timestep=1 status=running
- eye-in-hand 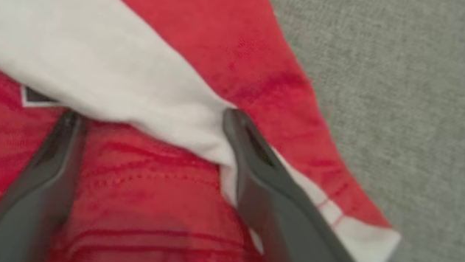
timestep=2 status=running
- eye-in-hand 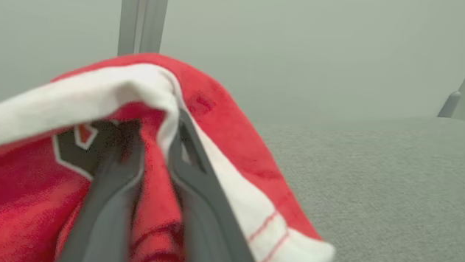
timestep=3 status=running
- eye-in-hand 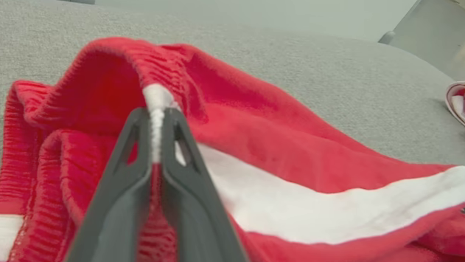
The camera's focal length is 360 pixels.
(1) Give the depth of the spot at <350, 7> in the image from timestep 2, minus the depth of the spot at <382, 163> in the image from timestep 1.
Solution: 71.3 cm
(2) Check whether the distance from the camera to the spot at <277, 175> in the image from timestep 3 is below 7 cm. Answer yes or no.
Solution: No
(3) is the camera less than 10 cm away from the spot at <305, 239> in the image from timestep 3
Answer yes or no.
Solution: No
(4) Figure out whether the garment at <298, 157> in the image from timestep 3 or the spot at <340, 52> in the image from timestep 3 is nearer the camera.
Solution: The garment at <298, 157> in the image from timestep 3
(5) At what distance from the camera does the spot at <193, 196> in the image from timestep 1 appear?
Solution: 9.1 cm
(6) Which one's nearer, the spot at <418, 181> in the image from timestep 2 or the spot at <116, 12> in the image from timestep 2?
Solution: The spot at <418, 181> in the image from timestep 2
